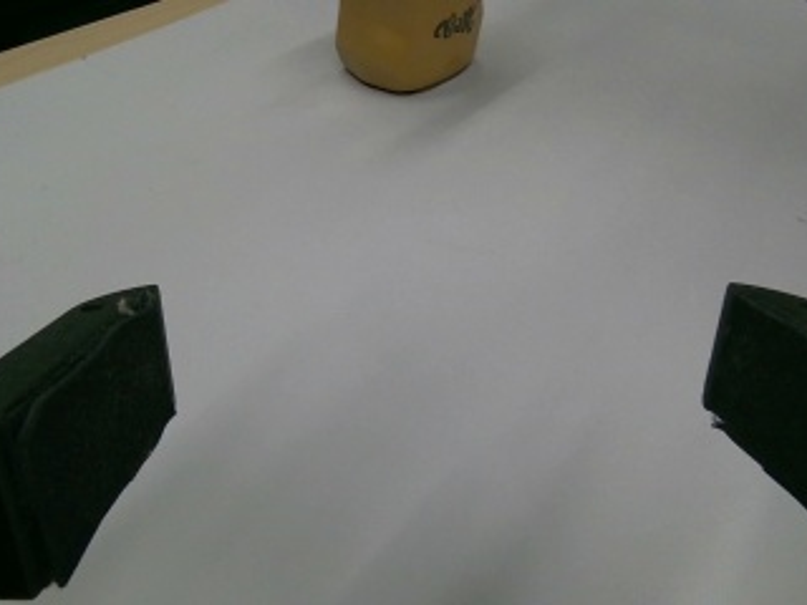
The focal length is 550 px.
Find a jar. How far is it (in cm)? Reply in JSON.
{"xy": [409, 44], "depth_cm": 27.7}
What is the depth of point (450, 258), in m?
0.21
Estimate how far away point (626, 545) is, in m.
0.14
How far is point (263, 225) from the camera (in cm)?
22.5
